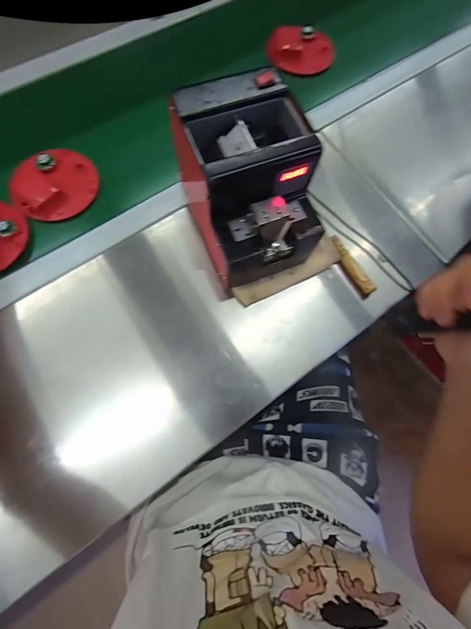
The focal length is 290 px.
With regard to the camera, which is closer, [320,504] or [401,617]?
[401,617]

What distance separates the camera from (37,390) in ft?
1.565

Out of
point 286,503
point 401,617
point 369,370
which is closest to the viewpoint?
point 401,617

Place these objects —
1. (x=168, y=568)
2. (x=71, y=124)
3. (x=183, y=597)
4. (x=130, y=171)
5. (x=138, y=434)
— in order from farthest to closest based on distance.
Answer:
(x=138, y=434), (x=130, y=171), (x=71, y=124), (x=168, y=568), (x=183, y=597)

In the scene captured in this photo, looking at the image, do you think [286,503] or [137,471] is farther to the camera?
[137,471]

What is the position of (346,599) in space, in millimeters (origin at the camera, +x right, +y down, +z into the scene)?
(100, 257, 261)

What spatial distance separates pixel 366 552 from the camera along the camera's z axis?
332mm

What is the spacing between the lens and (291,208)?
1.124 ft

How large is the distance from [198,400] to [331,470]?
0.391 metres

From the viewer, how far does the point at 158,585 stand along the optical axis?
11.07 inches

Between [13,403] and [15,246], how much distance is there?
23.3 cm

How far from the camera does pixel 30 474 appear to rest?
1.507ft

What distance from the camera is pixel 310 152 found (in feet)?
0.961

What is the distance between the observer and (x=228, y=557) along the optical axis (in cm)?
32.2

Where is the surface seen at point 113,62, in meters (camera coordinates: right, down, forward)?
(-0.211, -0.436, 0.501)

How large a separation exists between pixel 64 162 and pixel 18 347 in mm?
289

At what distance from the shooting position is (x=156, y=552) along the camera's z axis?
1.040 feet

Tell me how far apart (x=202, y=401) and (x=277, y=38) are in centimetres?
78.8

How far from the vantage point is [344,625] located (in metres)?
0.233

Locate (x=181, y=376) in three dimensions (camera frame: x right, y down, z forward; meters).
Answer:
(-0.144, 0.165, 0.772)

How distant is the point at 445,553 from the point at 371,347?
522 mm

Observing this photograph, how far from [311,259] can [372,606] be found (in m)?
0.366

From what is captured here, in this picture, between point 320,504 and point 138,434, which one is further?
point 138,434
